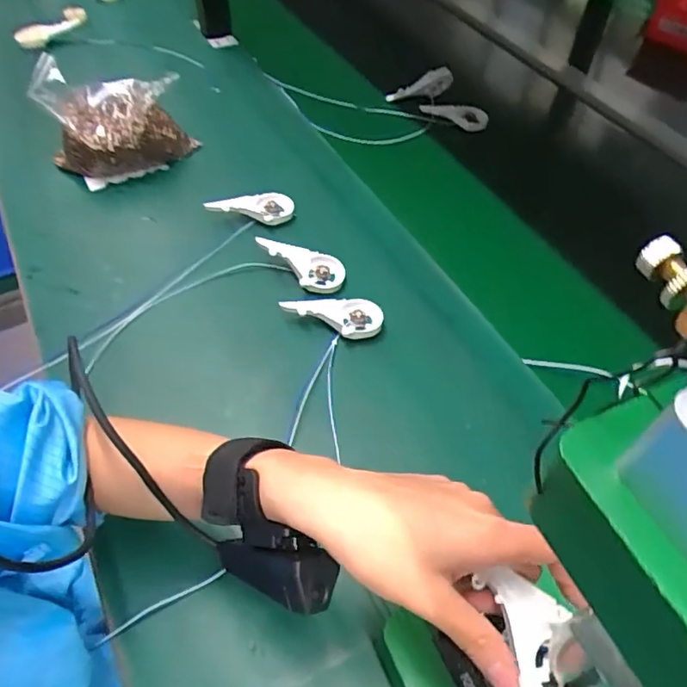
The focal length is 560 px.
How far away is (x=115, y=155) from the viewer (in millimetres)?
661

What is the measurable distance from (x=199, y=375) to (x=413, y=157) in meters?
0.45

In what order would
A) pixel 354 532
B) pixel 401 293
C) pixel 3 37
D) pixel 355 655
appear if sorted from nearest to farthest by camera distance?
pixel 354 532
pixel 355 655
pixel 401 293
pixel 3 37

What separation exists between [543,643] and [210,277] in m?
0.44

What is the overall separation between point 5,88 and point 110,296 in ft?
1.56

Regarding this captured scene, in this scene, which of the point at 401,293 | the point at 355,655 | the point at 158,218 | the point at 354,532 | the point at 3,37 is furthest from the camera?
the point at 3,37

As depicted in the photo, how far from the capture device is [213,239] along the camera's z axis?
1.991ft

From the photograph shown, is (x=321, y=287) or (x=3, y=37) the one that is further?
(x=3, y=37)

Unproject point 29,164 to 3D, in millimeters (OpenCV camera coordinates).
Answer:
(-390, -222, 700)

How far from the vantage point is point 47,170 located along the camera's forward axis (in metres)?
0.69

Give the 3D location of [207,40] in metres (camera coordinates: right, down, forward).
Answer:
(-0.227, -0.504, 0.938)

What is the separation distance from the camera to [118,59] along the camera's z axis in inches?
36.30

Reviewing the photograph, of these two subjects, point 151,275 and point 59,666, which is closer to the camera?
point 59,666

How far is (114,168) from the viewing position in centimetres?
67.8

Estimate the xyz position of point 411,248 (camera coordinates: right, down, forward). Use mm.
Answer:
(71, -100, 593)

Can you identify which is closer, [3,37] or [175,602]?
[175,602]

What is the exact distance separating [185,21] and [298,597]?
1018mm

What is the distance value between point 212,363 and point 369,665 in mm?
291

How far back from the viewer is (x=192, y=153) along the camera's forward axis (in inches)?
28.13

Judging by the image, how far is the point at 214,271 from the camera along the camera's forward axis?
0.58 metres

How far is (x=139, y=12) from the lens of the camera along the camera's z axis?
1.02 meters

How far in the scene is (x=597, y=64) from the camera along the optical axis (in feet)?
4.07

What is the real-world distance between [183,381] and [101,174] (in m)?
0.33
